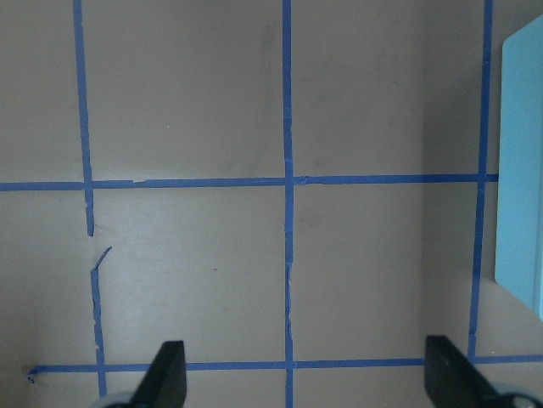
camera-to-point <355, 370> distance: 20.4 in
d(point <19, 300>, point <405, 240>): 19.6 in
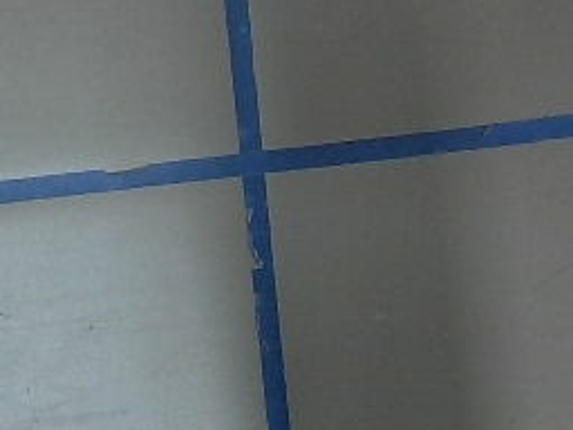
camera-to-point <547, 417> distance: 18.9 in
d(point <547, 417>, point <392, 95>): 6.4 in
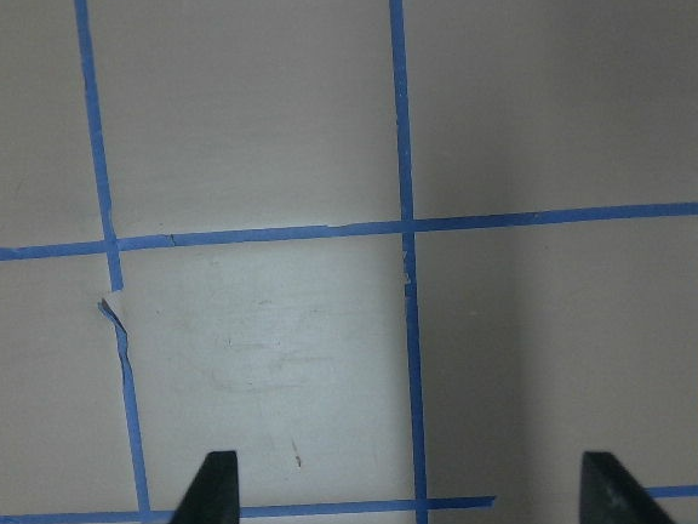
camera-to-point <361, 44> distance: 16.9 in
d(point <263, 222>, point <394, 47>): 6.7 in
